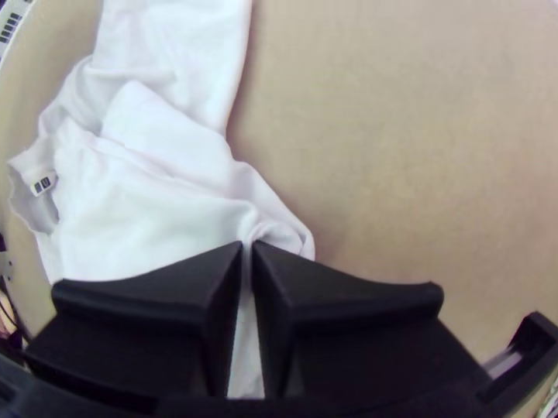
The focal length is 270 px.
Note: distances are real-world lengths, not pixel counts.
Tell me how far it is between the point at column 37, row 179 and the point at column 385, row 265. Answer in a sentence.
The straight-line distance between the point at column 37, row 179 and the point at column 385, row 265 is 27.8 cm.

How far away does the point at column 37, row 179 sit from the point where this was shot? Answer in a sentence.
The depth at the point at column 37, row 179 is 16.0 cm.

How far off is the point at column 409, row 115 from whoever took this picture? Answer in a sentence.
Along the camera's viewing axis, the point at column 409, row 115 is 13.7 cm out.

